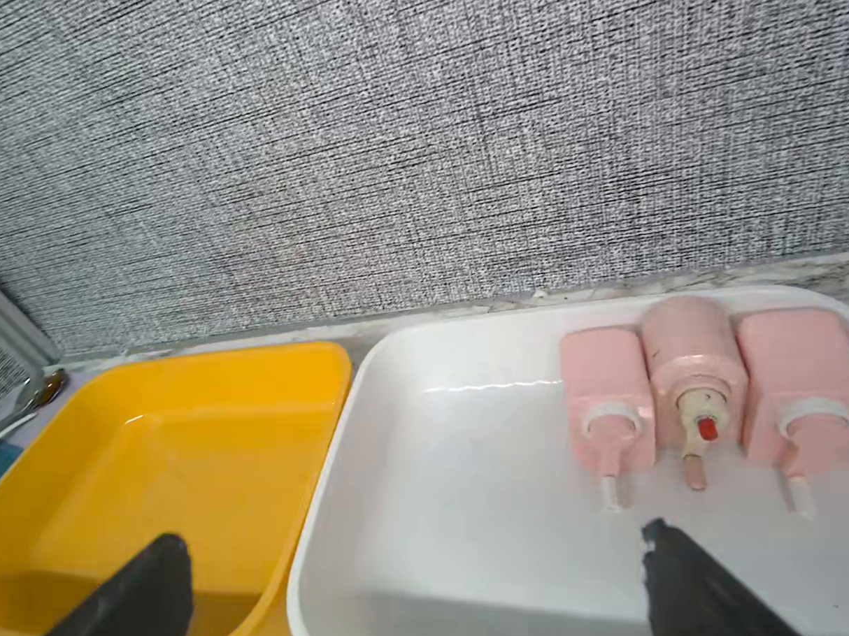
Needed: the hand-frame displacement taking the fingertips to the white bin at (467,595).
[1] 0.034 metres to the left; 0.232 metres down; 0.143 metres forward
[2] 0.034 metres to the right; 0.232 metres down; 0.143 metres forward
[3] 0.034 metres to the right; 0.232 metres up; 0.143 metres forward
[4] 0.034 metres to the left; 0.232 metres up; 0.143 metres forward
2
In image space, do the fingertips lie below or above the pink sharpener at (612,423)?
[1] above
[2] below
2
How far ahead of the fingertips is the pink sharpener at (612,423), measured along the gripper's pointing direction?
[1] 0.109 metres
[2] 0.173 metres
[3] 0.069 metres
2
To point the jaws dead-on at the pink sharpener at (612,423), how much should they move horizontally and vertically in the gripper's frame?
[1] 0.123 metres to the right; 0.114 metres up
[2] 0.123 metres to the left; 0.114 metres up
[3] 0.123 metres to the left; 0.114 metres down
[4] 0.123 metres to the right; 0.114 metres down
4
